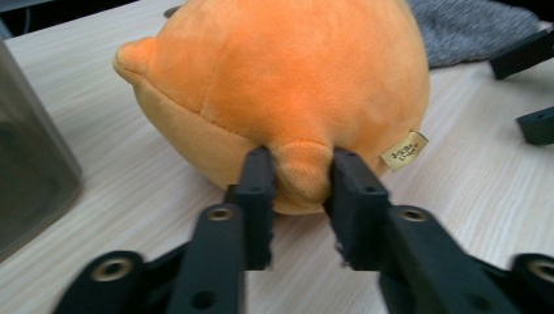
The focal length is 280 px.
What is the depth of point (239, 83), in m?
0.100
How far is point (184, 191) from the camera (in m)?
0.166
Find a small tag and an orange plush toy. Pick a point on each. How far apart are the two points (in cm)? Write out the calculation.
Small tag: pixel (400, 155), depth ≈ 12.7 cm
Orange plush toy: pixel (293, 76), depth ≈ 9.8 cm
Gap in the image plane ≈ 5.7 cm
Depth gap = 12.7 - 9.8 = 2.9 cm
Distance = sqrt(gap in the image plane^2 + depth gap^2) = sqrt(5.7^2 + 2.9^2) = 6.4 cm
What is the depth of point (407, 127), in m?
0.121
